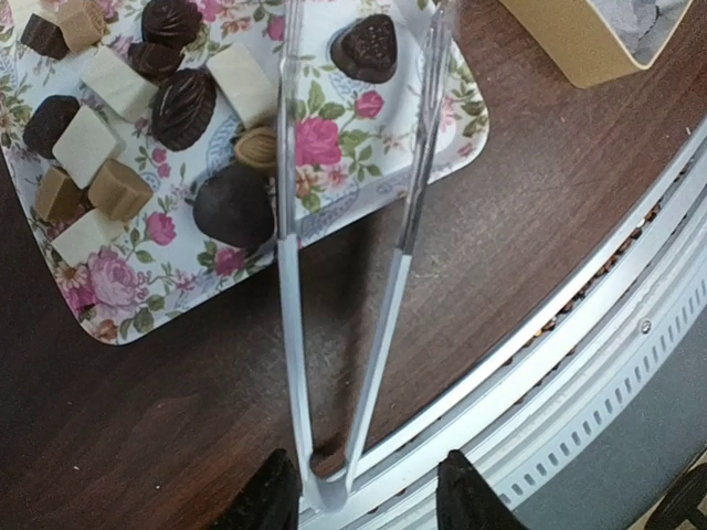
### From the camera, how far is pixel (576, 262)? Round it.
It's 19 cm away.

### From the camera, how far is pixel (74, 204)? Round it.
It's 14 cm away.

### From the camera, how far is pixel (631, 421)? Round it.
It's 23 cm away.

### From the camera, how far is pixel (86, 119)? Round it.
It's 12 cm away.

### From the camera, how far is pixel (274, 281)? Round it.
It's 17 cm away.

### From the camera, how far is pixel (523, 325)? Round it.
It's 19 cm away.

